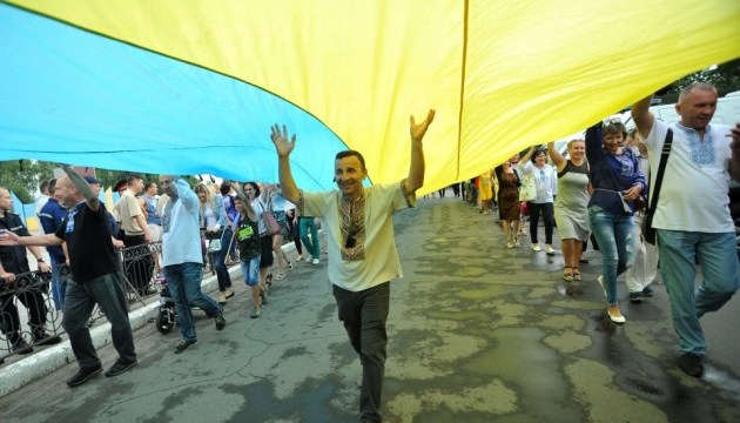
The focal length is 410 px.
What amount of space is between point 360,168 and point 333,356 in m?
2.26

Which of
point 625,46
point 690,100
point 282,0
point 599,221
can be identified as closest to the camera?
point 282,0

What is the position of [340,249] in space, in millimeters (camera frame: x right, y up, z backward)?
(-208, -266, -2869)

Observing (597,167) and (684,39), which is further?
(597,167)

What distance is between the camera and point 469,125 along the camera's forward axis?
2604mm

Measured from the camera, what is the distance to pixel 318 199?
300 centimetres

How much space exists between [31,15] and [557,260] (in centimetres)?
765

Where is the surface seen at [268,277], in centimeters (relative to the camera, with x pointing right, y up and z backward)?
(-186, -122, -756)

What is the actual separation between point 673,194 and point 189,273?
4.87m

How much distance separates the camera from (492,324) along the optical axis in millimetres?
4648

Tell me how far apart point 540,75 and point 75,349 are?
4.93m

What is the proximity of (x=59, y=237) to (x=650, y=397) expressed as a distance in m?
5.47

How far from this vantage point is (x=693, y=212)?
118 inches

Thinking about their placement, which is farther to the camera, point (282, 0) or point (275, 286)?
point (275, 286)

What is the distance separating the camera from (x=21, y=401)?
3.92 metres

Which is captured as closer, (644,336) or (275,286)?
(644,336)

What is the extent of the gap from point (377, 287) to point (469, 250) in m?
6.65

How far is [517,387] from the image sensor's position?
326cm

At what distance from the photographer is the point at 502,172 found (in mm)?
8891

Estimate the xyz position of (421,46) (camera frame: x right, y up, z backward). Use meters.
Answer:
(0.23, 0.76, -1.89)

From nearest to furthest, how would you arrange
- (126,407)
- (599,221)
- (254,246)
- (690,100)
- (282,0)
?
(282,0), (690,100), (126,407), (599,221), (254,246)

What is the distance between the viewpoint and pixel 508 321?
472cm

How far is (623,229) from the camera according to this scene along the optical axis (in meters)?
4.45
